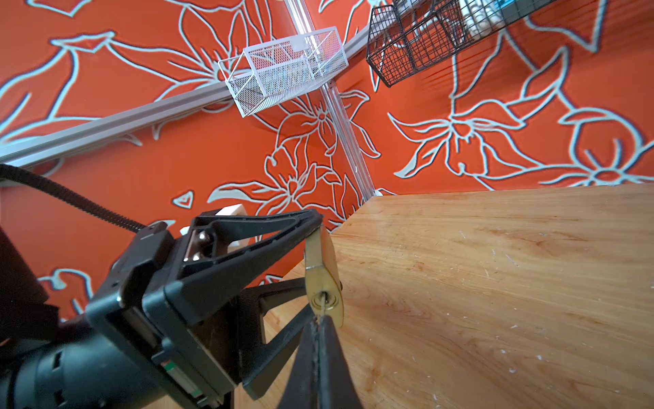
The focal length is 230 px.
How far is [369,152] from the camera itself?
0.718 m

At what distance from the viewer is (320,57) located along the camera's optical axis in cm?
58.1

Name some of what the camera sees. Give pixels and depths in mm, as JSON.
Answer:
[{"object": "key", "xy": [321, 307], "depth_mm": 120}]

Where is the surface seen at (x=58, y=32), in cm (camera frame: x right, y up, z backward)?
(-44.3, 26.3, -38.9)

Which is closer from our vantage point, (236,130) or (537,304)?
(537,304)

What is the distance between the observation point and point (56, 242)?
38.4 cm

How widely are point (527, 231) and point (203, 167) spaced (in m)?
0.607

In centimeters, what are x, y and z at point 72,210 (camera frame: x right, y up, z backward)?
(-42.4, -2.1, -39.4)

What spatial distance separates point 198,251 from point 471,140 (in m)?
0.560

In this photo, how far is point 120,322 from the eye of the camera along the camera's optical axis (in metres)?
0.093

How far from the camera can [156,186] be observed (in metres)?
0.464

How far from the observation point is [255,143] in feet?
1.906

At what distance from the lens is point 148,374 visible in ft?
0.333

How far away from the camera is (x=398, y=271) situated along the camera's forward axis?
397 millimetres

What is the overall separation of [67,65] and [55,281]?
34.4 centimetres

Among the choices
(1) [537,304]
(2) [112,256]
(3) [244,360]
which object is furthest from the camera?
(2) [112,256]

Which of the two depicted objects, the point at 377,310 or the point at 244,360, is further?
the point at 377,310
